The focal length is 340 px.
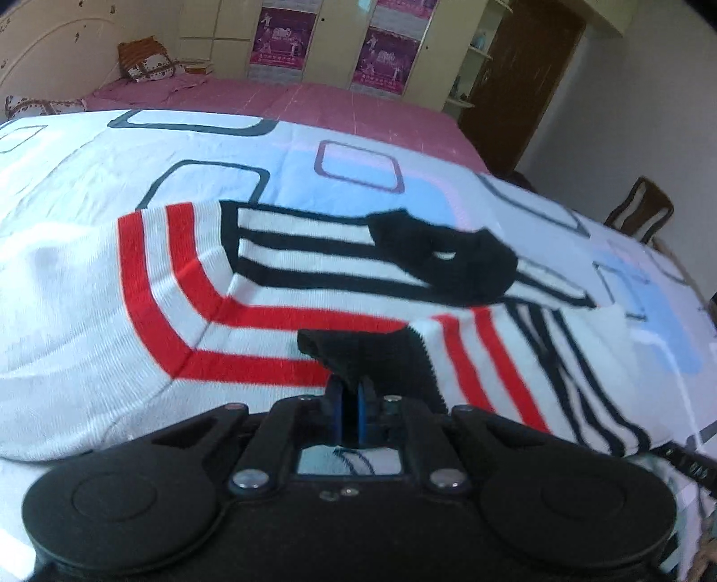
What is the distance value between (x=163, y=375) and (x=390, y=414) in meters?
0.122

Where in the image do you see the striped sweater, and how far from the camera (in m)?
(278, 287), 0.221 m

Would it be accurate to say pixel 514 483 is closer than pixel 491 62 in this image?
Yes

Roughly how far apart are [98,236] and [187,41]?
2535 millimetres

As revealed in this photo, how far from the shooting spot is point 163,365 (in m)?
0.157

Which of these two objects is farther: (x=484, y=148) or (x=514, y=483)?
(x=484, y=148)

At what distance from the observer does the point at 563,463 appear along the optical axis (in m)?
0.057

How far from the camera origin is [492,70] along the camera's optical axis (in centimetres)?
231.9

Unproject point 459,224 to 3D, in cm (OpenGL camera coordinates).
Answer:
(12.2, 8.8, -35.3)

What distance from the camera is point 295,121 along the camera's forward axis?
1.066 metres

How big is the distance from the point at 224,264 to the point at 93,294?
97mm

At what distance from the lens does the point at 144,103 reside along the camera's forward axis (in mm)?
1046

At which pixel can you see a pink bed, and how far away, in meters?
(287,96), 1.319 meters

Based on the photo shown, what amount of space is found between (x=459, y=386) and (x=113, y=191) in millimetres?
336

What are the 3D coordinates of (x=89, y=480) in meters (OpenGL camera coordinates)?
(-0.054, -0.037, -0.046)

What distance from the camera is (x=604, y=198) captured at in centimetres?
203.1

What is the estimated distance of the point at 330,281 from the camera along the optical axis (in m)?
0.237

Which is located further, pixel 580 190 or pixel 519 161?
pixel 519 161

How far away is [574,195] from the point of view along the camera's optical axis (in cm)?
237.6
